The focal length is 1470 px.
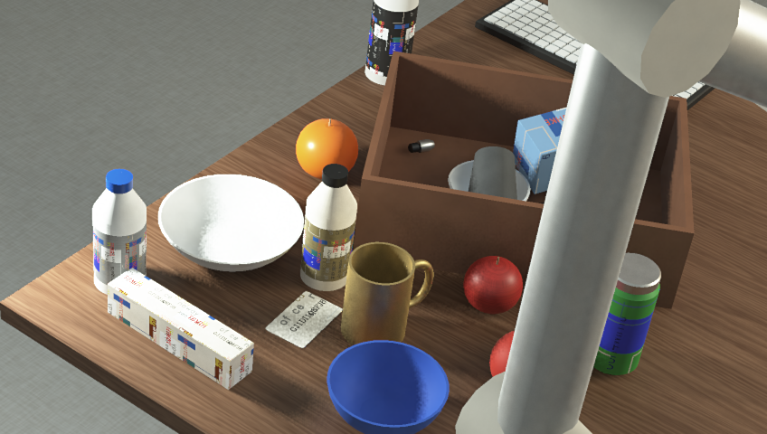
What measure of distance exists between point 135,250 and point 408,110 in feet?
1.66

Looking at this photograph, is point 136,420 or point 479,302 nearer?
point 479,302

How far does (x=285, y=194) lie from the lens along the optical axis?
6.057 ft

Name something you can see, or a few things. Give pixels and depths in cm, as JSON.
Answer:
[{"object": "jar", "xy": [629, 316], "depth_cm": 164.9}, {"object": "mug", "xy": [381, 301], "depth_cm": 165.4}]

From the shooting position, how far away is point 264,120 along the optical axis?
332.6 cm

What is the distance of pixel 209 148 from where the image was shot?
126.75 inches

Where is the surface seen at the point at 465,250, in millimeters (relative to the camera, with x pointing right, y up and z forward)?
(100, -42, 1807)

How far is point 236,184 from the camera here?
6.122 ft

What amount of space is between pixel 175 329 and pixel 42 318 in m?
0.17

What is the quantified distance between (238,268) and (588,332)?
0.59 m

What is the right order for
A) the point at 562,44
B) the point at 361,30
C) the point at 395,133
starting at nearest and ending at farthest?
the point at 395,133, the point at 562,44, the point at 361,30

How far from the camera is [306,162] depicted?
6.295 ft

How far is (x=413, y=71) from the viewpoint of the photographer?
2.00m

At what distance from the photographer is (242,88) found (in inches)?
134.69

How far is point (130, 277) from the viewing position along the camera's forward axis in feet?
5.55

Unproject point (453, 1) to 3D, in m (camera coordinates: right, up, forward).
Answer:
(0.183, 0.563, 3.847)

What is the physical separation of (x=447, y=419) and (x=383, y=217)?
0.29 m

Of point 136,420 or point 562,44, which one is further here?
point 136,420
